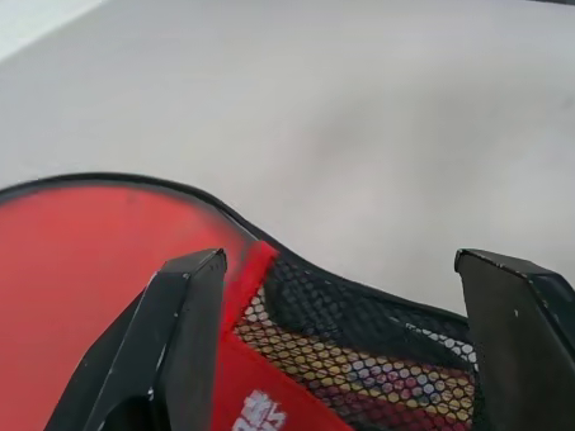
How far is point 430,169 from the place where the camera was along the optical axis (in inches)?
11.62

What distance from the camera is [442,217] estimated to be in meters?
0.266

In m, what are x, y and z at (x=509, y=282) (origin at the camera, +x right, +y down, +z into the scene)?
(0.037, 0.011, 0.080)

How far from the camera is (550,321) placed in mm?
67

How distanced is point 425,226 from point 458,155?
0.070 meters

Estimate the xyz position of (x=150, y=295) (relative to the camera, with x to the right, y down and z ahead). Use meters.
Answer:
(-0.020, 0.012, 0.073)

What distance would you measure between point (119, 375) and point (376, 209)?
0.727 ft

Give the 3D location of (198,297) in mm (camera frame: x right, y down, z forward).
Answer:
(-14, 13, 78)

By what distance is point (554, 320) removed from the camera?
6.7 centimetres

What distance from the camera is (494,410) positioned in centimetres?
8.2

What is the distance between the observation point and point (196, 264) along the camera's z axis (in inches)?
3.29

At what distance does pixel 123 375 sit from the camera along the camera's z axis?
62mm

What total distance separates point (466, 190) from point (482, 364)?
20.6 centimetres

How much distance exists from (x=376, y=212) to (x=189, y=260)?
0.638 ft

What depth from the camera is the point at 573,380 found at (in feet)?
0.201

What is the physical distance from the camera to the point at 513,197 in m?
0.277
